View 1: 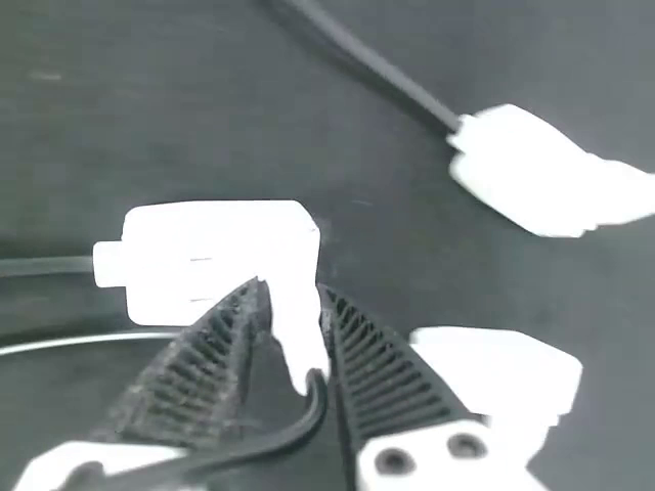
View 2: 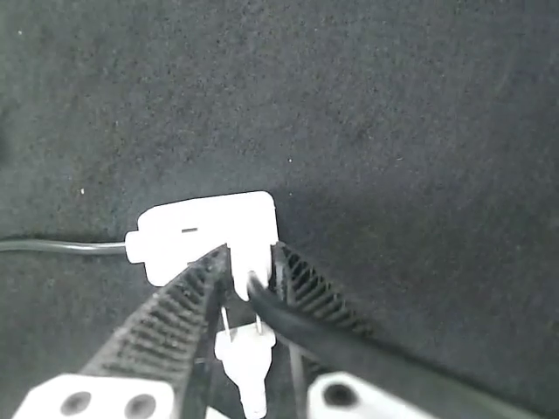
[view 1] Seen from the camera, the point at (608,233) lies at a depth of 211 millimetres.
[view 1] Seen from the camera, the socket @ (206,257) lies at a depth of 145 millimetres.
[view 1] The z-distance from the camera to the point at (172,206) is 148 millimetres.
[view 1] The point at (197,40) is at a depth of 146 millimetres.
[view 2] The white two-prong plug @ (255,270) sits 125 millimetres from the camera.
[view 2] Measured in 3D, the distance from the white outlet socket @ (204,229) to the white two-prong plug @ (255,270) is 24 millimetres.
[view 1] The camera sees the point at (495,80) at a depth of 178 millimetres.
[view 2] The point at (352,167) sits 158 millimetres from the camera.
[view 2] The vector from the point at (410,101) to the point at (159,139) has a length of 99 millimetres.
